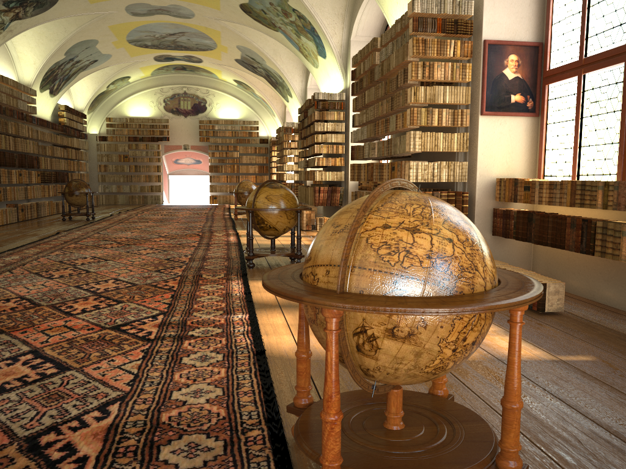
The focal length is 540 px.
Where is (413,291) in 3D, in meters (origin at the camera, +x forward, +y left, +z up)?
(2.12, -0.39, -0.18)

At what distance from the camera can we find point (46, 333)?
4.98 meters

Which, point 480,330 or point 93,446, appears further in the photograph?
point 93,446

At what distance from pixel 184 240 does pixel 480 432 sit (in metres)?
10.6

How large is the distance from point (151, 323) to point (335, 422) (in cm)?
359

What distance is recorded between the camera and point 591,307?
20.3ft

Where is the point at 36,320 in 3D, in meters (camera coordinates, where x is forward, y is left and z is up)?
(5.40, 2.75, -0.75)

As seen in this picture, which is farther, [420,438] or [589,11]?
[589,11]

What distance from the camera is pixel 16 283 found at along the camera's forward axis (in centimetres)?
732

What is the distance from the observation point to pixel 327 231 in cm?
240

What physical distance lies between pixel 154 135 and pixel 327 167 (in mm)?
16250

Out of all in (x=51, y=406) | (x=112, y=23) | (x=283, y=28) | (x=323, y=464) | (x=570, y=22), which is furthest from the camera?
(x=112, y=23)

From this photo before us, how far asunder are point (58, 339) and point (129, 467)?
2.51 metres

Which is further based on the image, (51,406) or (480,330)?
(51,406)

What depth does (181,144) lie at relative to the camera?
31.6 meters

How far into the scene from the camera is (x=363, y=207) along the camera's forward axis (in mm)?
2272

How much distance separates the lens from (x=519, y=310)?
7.28 feet

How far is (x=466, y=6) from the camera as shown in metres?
7.24

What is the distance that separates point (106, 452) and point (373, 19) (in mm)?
13709

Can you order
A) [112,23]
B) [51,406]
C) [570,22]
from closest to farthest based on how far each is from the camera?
[51,406] → [570,22] → [112,23]

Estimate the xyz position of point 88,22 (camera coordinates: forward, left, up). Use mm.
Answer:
(19568, 8111, 8038)

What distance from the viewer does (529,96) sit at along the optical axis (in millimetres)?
7521

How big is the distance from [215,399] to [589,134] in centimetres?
553
